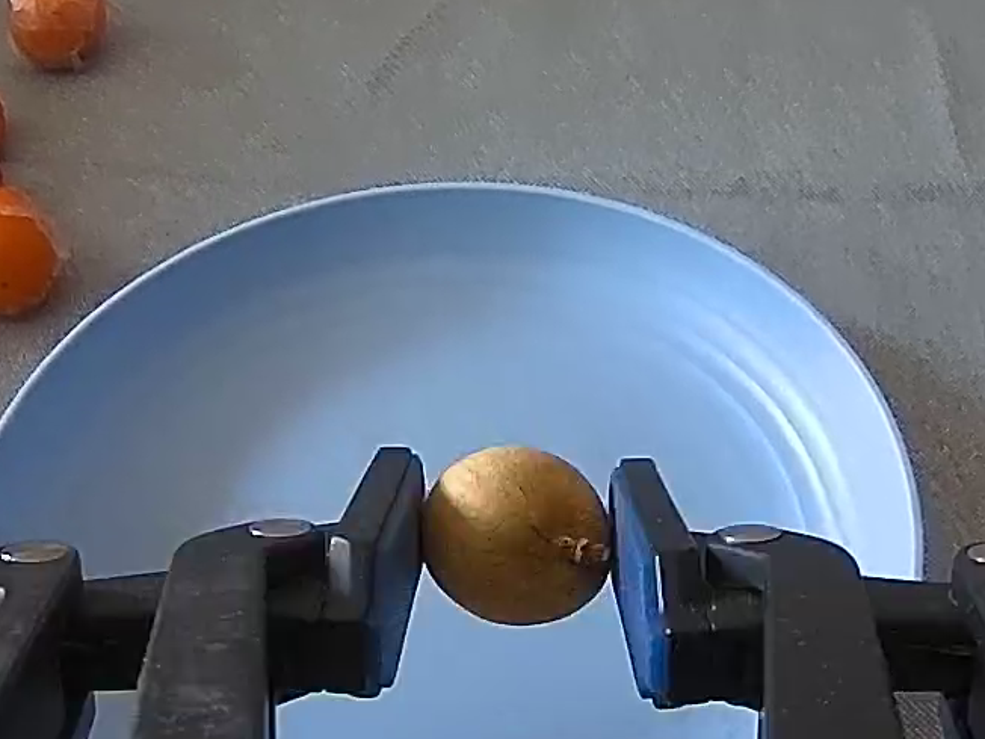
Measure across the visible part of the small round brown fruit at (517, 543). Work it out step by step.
Real size: about 2.1 cm
Edges: (517, 446), (517, 627)
Apparent size = 627 - 446 = 181 px
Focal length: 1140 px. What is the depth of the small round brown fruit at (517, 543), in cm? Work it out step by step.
Depth = focal length * real size / apparent size = 1140 * 2.1 / 181 = 13.2 cm
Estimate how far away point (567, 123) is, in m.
0.36
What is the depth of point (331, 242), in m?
0.29
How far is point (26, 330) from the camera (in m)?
0.30
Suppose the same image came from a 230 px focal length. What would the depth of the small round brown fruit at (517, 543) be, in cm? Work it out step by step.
Depth = focal length * real size / apparent size = 230 * 2.1 / 181 = 2.7 cm
